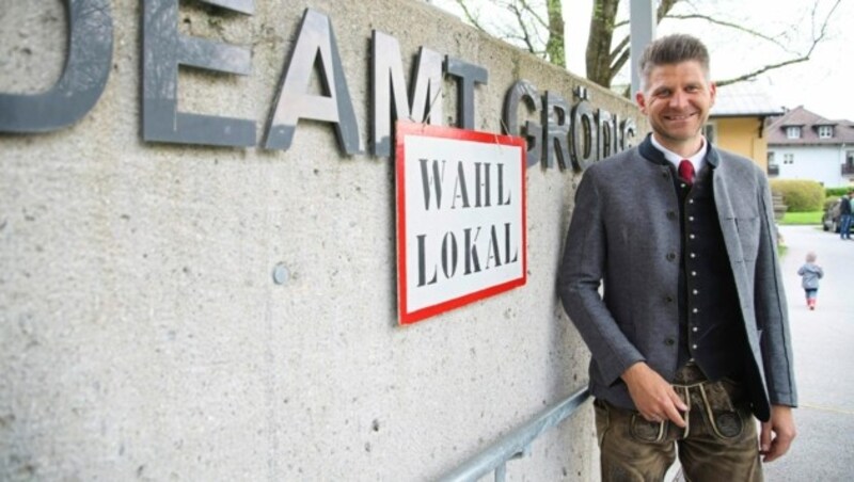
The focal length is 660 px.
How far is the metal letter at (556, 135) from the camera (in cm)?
217.6
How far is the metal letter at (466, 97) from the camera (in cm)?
165.3
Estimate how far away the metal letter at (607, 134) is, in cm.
262.5
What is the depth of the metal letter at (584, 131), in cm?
241.0
